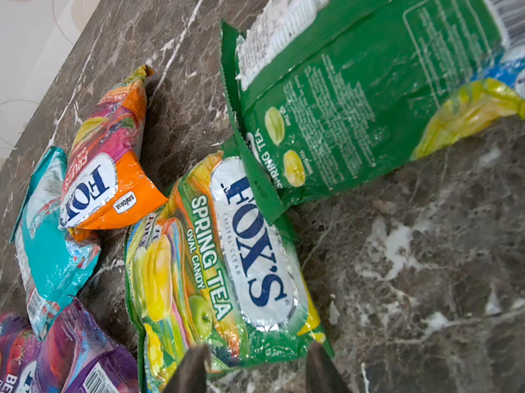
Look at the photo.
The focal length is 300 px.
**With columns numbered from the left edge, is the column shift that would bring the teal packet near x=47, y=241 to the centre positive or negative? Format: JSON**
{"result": "positive"}

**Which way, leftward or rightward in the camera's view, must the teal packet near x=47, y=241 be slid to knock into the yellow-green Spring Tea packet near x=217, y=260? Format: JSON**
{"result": "rightward"}

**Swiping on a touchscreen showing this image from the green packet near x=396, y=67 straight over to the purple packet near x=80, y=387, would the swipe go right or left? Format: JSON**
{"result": "left"}

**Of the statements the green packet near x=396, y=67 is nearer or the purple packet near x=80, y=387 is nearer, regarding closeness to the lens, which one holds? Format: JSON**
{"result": "the green packet is nearer"}

